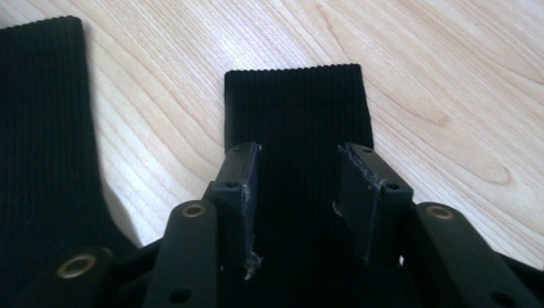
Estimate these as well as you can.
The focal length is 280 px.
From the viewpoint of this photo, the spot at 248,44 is 6 inches away.
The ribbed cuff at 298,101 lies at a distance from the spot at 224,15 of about 3 inches.
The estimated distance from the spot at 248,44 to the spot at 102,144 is 4 inches.
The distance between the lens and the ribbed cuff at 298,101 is 5 inches.
